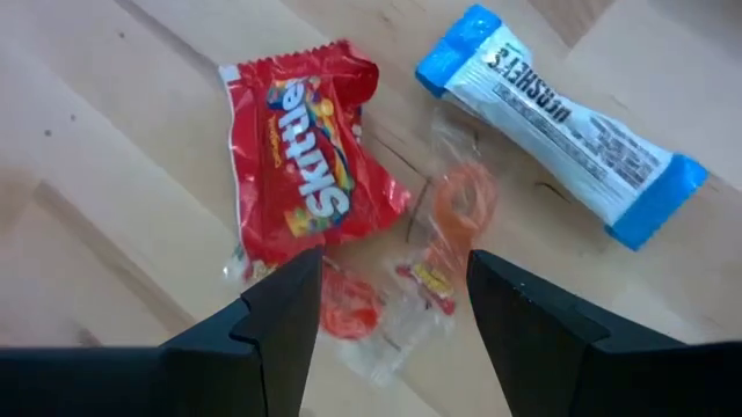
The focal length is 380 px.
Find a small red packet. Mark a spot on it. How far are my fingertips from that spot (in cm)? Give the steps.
Where the fingertips would meet: at (405, 270), depth ~ 10.9 cm
Small red packet: at (320, 196), depth ~ 13.2 cm
Ahead = object depth - fingertip depth = 13.2 - 10.9 = 2.3 cm
Right of the fingertips ~ -2.7 cm
Down from the fingertips ~ -2.2 cm
Total distance = sqrt(ahead**2 + right**2 + down**2) = sqrt(2.3**2 + (-2.7)**2 + (-2.2)**2) = 4.2 cm
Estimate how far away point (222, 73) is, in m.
0.154
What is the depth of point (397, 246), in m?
0.143
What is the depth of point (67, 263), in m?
0.178
